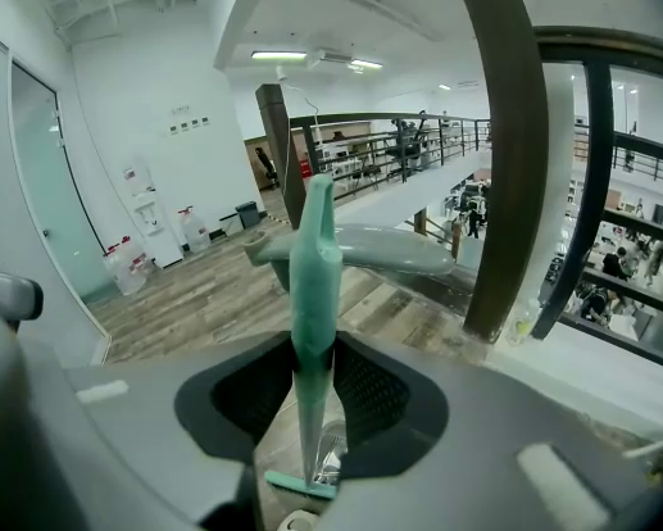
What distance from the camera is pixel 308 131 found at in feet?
4.37

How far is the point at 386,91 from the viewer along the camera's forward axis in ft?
15.47

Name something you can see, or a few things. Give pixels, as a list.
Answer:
- teal crossbar [299,485]
- teal handle [316,264]

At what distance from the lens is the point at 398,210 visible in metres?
2.21

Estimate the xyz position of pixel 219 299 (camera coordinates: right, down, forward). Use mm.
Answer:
(-742, 245, 1186)

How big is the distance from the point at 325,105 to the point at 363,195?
4221 millimetres

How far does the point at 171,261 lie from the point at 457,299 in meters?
2.58

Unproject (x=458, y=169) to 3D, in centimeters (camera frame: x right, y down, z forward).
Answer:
(250.0, -176.4, 314.4)

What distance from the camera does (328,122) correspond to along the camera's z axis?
141.4cm

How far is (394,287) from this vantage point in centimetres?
101.3

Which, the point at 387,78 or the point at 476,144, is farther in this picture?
the point at 387,78

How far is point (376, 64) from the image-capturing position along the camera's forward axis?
3600mm

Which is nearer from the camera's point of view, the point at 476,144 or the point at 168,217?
the point at 168,217

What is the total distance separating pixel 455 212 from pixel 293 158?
6801mm

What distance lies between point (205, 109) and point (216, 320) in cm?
234.9

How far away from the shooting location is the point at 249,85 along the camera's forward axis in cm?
314.5

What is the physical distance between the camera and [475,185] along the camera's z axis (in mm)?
5536
